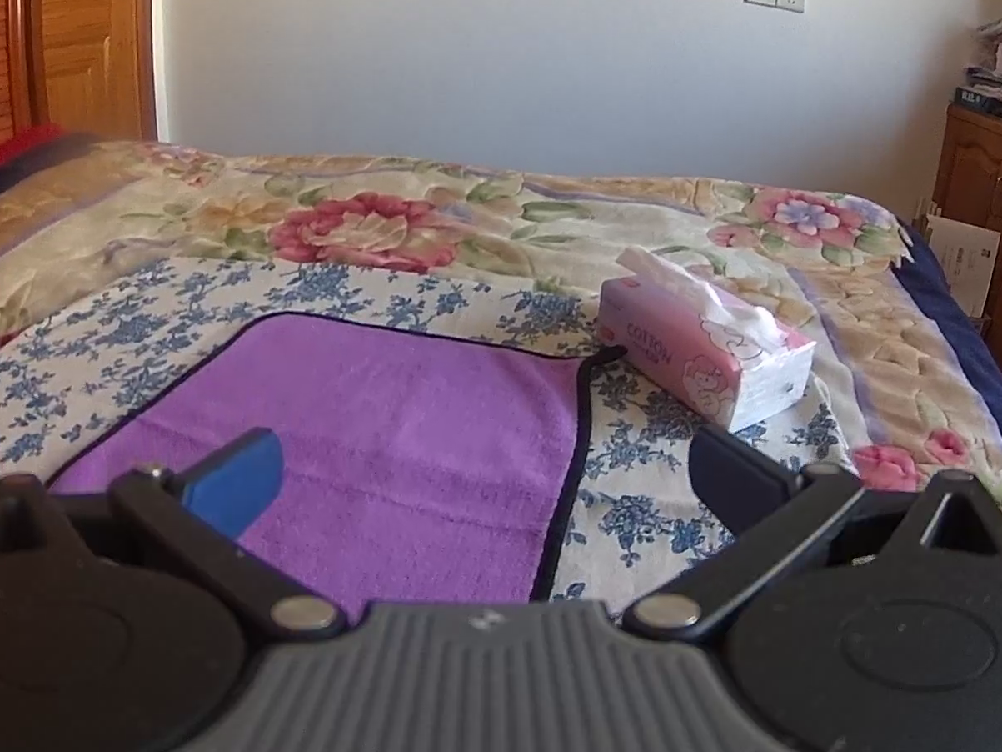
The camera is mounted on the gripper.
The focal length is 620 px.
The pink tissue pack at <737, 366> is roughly 3 inches across.
